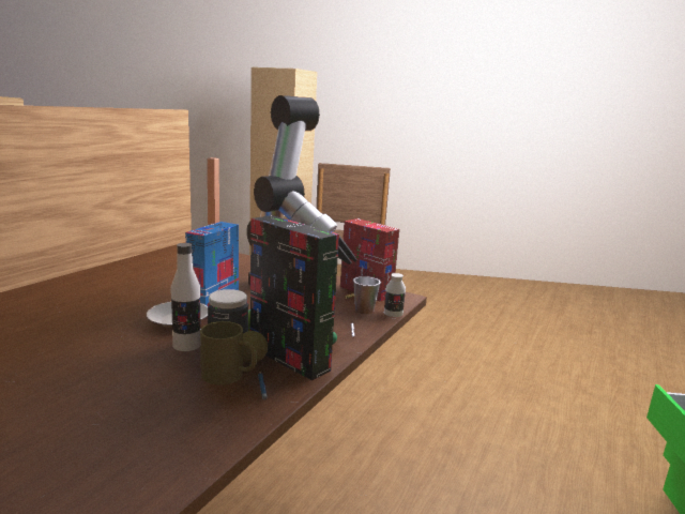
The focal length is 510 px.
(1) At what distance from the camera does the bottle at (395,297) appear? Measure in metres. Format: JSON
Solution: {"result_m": 1.34}
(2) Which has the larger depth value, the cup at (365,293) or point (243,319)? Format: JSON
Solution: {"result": "cup at (365,293)"}
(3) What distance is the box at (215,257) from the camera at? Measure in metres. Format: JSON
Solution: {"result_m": 1.32}
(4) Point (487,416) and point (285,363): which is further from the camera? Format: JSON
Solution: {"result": "point (487,416)"}
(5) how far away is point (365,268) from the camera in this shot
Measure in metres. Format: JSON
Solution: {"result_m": 1.47}
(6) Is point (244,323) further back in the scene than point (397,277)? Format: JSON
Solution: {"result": false}
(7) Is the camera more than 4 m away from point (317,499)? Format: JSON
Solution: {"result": false}
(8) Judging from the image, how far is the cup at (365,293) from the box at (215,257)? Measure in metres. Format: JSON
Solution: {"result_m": 0.40}
